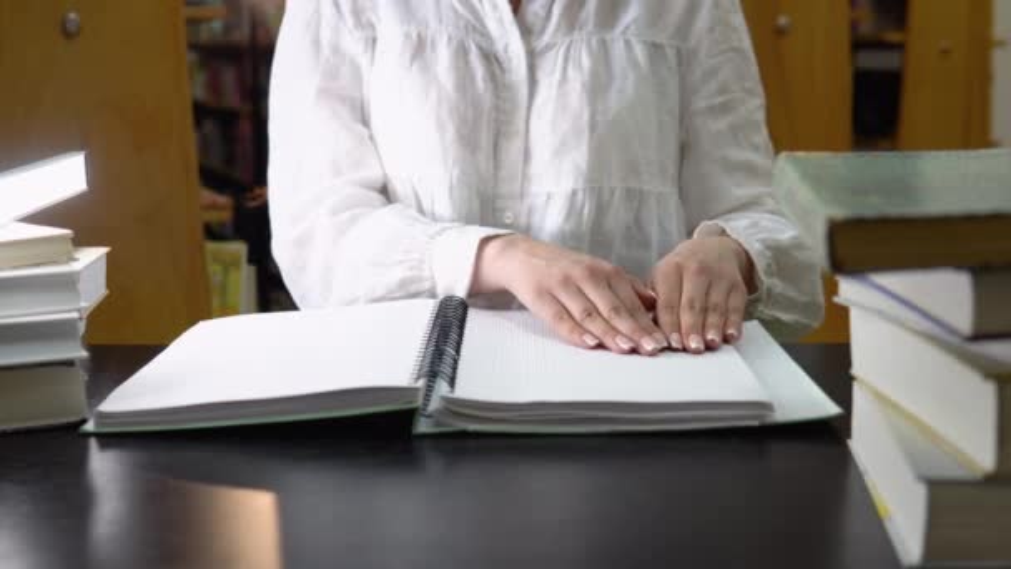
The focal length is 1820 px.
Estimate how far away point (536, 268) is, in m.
1.498
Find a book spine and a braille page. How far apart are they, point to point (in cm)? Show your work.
Book spine: pixel (439, 358), depth ≈ 130.2 cm
Braille page: pixel (589, 373), depth ≈ 128.4 cm
Gap across the image ≈ 10.7 cm
Depth gap = 130.2 - 128.4 = 1.8 cm
Distance = √(gap across the image² + depth gap²) = √(10.7² + 1.8²) = 10.9 cm
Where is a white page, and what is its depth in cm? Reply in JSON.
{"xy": [281, 356], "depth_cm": 133.2}
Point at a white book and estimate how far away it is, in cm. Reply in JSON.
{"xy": [431, 353], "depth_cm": 130.4}
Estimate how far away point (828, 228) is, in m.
0.905
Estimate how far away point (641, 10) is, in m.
1.866
